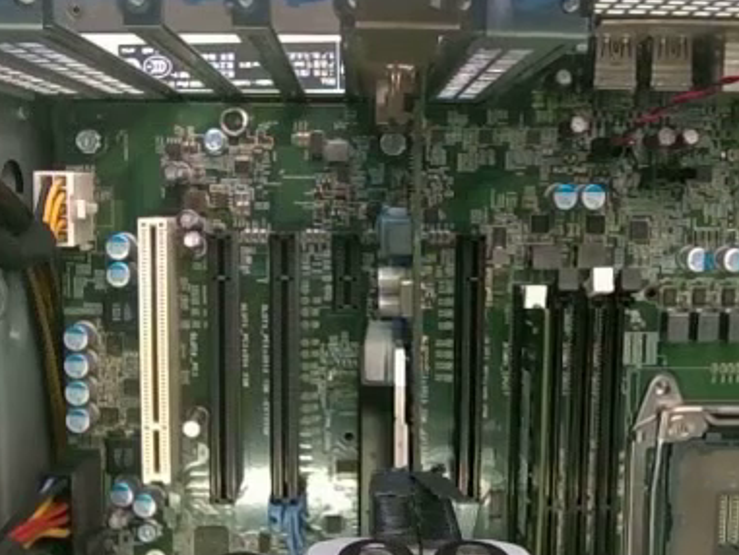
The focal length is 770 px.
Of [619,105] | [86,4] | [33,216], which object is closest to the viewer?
[86,4]

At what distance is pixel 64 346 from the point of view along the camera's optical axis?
0.831ft

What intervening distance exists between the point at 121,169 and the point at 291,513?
0.417ft

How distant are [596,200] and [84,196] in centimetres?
16.4

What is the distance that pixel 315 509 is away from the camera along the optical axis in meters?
0.264

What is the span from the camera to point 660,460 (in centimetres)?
26.2

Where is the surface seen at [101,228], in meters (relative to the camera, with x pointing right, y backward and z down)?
(-0.088, -0.252, -0.016)

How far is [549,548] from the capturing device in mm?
265

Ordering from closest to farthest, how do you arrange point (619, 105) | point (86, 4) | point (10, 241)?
point (86, 4), point (10, 241), point (619, 105)

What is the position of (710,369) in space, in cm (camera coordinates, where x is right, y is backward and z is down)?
(11.7, -26.1, 3.2)

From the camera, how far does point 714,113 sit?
251 mm

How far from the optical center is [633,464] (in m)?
0.263

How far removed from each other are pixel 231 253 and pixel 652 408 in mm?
152

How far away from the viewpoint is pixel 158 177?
0.825 ft

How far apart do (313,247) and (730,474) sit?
16.4 centimetres

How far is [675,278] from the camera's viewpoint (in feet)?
0.846

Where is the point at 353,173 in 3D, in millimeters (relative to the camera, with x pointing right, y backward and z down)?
(-5, -253, -35)

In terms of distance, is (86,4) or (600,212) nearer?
(86,4)

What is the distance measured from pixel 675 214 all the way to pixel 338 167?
115mm

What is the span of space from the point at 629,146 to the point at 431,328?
8.7 cm

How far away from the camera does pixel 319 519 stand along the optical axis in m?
0.264

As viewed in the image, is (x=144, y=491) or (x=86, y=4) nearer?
(x=86, y=4)
